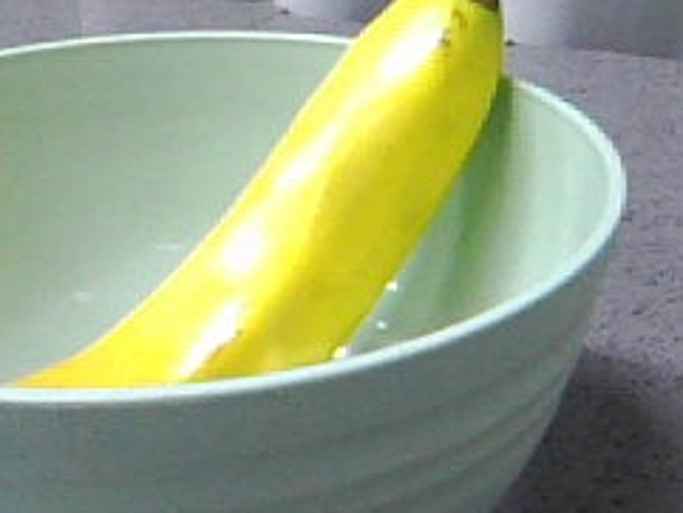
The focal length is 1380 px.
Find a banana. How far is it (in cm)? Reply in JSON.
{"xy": [293, 265], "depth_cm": 32.6}
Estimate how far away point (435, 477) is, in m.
0.244
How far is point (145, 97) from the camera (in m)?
0.384
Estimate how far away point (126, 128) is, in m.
0.383
